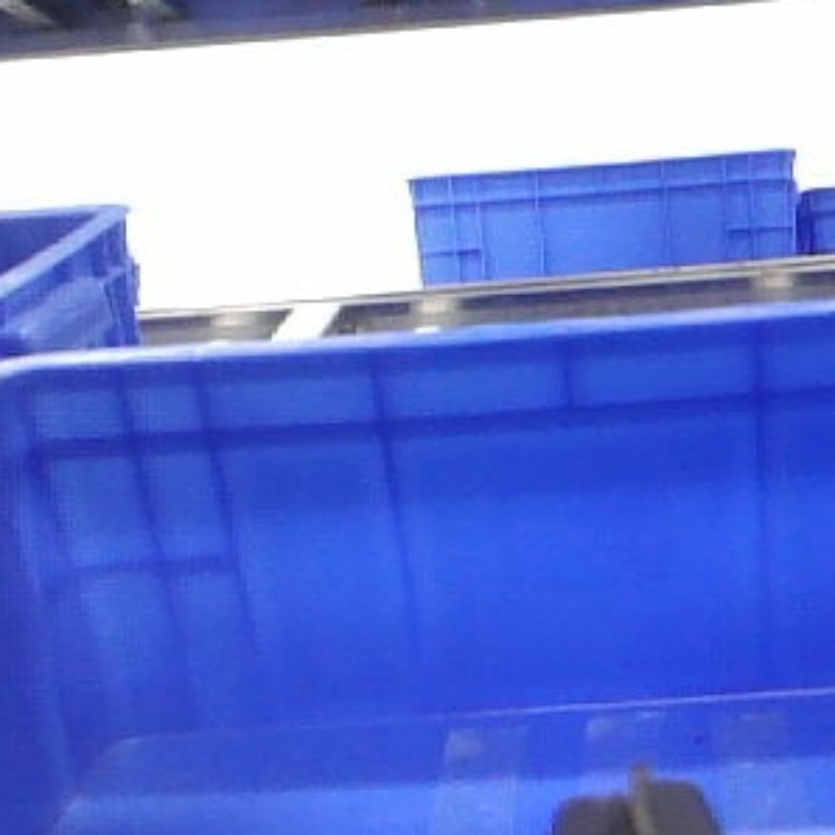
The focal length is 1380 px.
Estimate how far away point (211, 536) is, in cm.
52.8
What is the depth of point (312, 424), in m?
0.511
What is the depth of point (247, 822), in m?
0.508
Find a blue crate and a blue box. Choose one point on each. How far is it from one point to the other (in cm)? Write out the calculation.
Blue crate: pixel (699, 211), depth ≈ 156.7 cm
Blue box: pixel (32, 270), depth ≈ 67.6 cm
Difference across the image ≈ 44.8 cm
Depth difference = 156.7 − 67.6 = 89.1 cm
Straight-line distance = √(difference across the image² + depth difference²) = √(44.8² + 89.1²) = 99.7 cm
